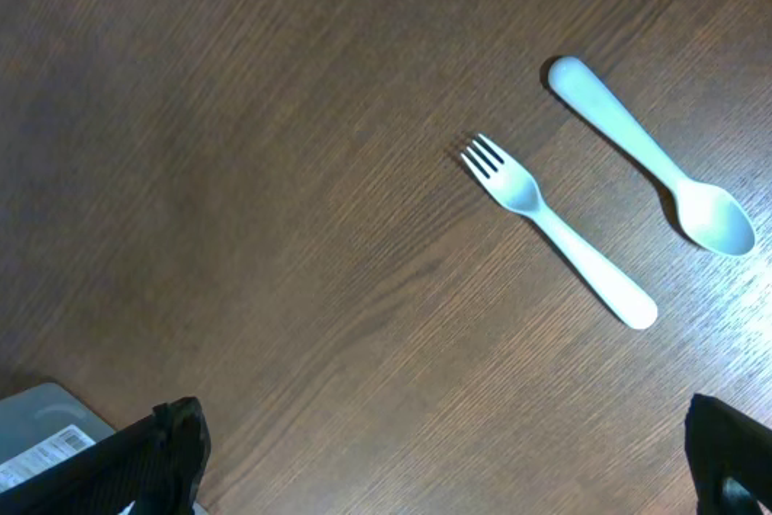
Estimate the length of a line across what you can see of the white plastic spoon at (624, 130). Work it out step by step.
True size ~ 16.1 cm
Endpoints: (555, 61), (746, 252)
Apparent size = sqrt((746 - 555)**2 + (252 - 61)**2) = 270 px
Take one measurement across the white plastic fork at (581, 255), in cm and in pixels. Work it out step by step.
True size ~ 16.2 cm
Endpoints: (467, 141), (650, 324)
Apparent size = sqrt((650 - 467)**2 + (324 - 141)**2) = 259 px
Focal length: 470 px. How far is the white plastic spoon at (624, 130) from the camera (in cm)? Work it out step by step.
Depth = focal length * true size / apparent size = 470 * 16.1 / 270 = 28.0 cm
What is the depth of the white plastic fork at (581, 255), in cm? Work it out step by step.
Depth = focal length * true size / apparent size = 470 * 16.2 / 259 = 29.4 cm
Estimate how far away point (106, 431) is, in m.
0.339
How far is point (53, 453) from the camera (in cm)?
29.5
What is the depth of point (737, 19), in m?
0.272
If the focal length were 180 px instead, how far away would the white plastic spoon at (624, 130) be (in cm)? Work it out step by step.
Depth = focal length * true size / apparent size = 180 * 16.1 / 270 = 10.7 cm
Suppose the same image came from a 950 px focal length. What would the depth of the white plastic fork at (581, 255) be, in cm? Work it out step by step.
Depth = focal length * true size / apparent size = 950 * 16.2 / 259 = 59.4 cm
